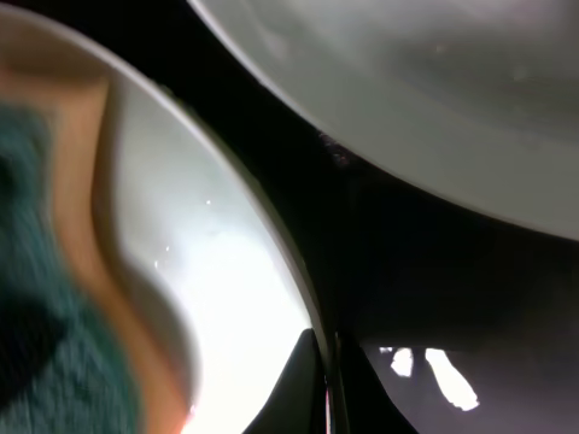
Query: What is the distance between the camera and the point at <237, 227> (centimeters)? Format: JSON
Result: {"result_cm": 10.2}
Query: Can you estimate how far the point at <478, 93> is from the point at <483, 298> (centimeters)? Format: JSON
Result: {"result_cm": 4.5}
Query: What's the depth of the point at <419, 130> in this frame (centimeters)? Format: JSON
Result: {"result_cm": 8.0}
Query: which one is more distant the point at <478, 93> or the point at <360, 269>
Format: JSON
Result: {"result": "point at <360, 269>"}
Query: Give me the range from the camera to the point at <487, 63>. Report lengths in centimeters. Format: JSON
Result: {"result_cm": 7.1}
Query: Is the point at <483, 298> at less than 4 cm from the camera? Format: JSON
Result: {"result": false}
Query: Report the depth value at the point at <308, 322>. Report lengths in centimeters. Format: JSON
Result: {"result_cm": 10.0}
